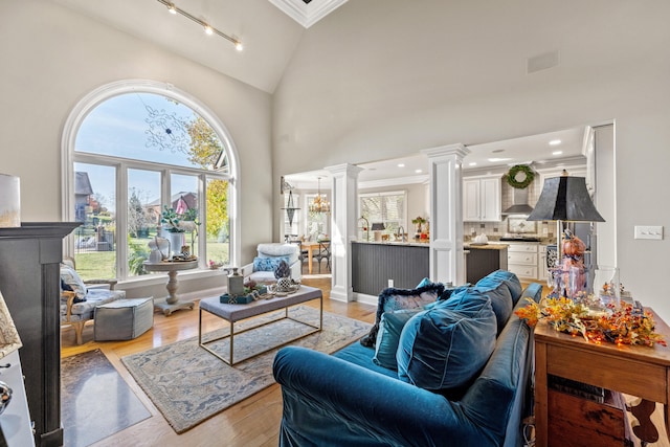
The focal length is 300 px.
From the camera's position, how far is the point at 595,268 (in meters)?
1.74

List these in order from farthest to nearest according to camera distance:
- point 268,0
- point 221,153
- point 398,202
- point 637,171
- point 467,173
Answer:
point 398,202
point 467,173
point 221,153
point 268,0
point 637,171

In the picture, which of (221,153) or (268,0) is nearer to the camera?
(268,0)

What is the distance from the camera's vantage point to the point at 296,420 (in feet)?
4.63

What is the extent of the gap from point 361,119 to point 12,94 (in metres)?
4.27

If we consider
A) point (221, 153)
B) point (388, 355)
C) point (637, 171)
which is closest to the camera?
point (388, 355)

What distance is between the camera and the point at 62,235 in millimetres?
1597

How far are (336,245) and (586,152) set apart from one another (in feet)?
12.2

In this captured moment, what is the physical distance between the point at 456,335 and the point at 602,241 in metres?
2.95

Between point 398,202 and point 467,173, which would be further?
point 398,202

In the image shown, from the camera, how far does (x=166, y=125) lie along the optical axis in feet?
15.4

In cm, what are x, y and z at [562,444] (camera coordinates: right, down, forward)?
(106, 102, 138)

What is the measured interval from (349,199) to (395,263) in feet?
4.13

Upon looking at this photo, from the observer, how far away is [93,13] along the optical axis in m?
3.83

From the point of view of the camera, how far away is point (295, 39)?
17.4ft

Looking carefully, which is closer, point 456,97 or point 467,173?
point 456,97

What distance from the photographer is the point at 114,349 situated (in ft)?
10.0

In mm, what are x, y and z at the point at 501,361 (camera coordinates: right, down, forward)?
(638, 528, 1134)

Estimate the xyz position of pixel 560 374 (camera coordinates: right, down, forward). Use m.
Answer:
(1.03, 0.69, 1.35)

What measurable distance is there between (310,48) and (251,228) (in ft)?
11.2

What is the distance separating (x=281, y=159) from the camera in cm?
586

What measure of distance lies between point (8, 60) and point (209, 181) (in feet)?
8.61

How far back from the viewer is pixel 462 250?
3.91m
